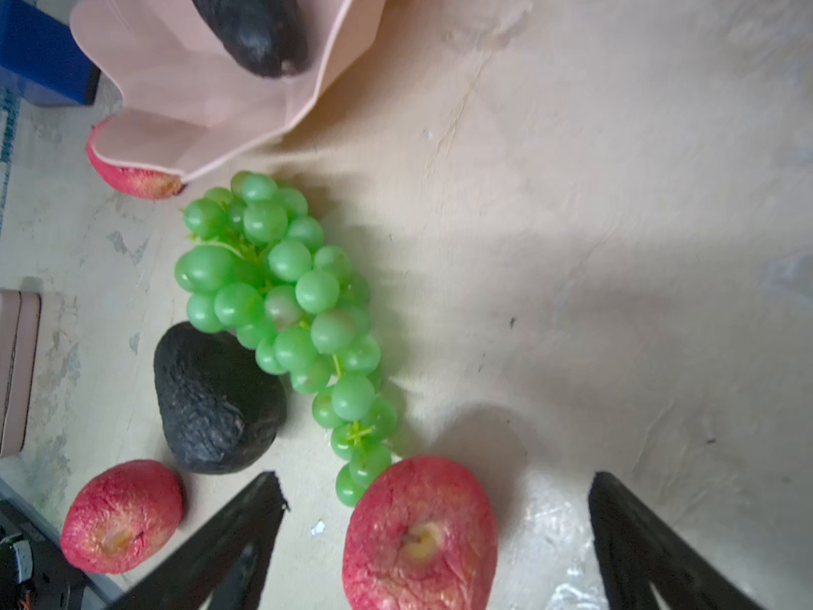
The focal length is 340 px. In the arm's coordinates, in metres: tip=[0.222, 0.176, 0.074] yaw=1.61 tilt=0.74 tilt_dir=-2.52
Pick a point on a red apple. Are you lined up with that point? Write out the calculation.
Red apple: at (421, 537)
Going straight down, the gripper lands at: (495, 442)
Gap right in the image ≈ -0.014 m
Gap up in the image ≈ -0.020 m
Image right, in the arm's axes = (cos(yaw), sin(yaw)) = (cos(1.61), sin(1.61)) = (-0.039, 0.999)
Image up, in the arm's axes = (-sin(yaw), cos(yaw)) = (-0.999, -0.039)
Move = gap right × image right + gap up × image up = -0.014 × (-0.039, 0.999) + (-0.020) × (-0.999, -0.039) = (0.021, -0.013) m
Target = tip + move = (0.222, 0.176) + (0.021, -0.013) = (0.243, 0.163) m
Length of the move = √(0.021² + (-0.013)²) = 0.025 m
Lined up (within 0.02 m)? 0.025 ≥ 0.02, so no
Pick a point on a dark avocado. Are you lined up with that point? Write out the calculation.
Dark avocado: at (222, 401)
Going straight down, the gripper lands at: (495, 442)
Gap right in the image ≈ -0.123 m
Gap up in the image ≈ 0.015 m
Image right, in the arm's axes = (cos(yaw), sin(yaw)) = (cos(1.61), sin(1.61)) = (-0.039, 0.999)
Image up, in the arm's axes = (-sin(yaw), cos(yaw)) = (-0.999, -0.039)
Move = gap right × image right + gap up × image up = -0.123 × (-0.039, 0.999) + 0.015 × (-0.999, -0.039) = (-0.010, -0.123) m
Target = tip + move = (0.222, 0.176) + (-0.010, -0.123) = (0.212, 0.053) m
Length of the move = √((-0.010)² + (-0.123)²) = 0.123 m
Lined up (within 0.02 m)? 0.123 ≥ 0.02, so no
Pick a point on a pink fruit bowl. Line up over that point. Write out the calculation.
Pink fruit bowl: at (201, 111)
Going straight down, the gripper lands at: (495, 442)
Gap right in the image ≈ -0.178 m
Gap up in the image ≈ 0.180 m
Image right, in the arm's axes = (cos(yaw), sin(yaw)) = (cos(1.61), sin(1.61)) = (-0.039, 0.999)
Image up, in the arm's axes = (-sin(yaw), cos(yaw)) = (-0.999, -0.039)
Move = gap right × image right + gap up × image up = -0.178 × (-0.039, 0.999) + 0.180 × (-0.999, -0.039) = (-0.173, -0.185) m
Target = tip + move = (0.222, 0.176) + (-0.173, -0.185) = (0.049, -0.009) m
Length of the move = √((-0.173)² + (-0.185)²) = 0.253 m
Lined up before moving (within 0.02 m)? 0.253 ≥ 0.02, so no
